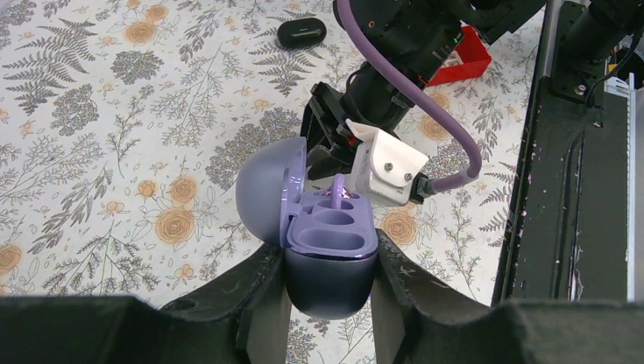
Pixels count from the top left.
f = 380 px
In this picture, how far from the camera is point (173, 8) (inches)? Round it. Around 21 inches
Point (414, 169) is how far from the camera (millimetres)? Around 272 millimetres
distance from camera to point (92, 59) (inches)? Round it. Around 19 inches
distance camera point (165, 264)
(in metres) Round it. Around 0.38 metres
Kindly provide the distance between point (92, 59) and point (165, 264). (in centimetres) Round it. Around 30 centimetres
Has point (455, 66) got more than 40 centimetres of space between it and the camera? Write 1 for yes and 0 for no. 1
